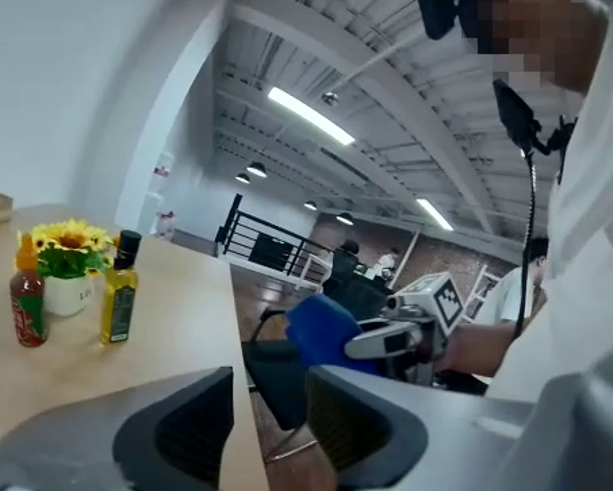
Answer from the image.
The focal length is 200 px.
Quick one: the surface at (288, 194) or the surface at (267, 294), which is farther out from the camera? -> The surface at (288, 194) sits farther back.
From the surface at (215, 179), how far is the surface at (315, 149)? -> I'd say 2.52 m.
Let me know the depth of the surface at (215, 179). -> Close to 4.61 m.
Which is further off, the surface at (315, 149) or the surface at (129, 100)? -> The more distant is the surface at (315, 149).
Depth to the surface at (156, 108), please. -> Approximately 0.95 m.
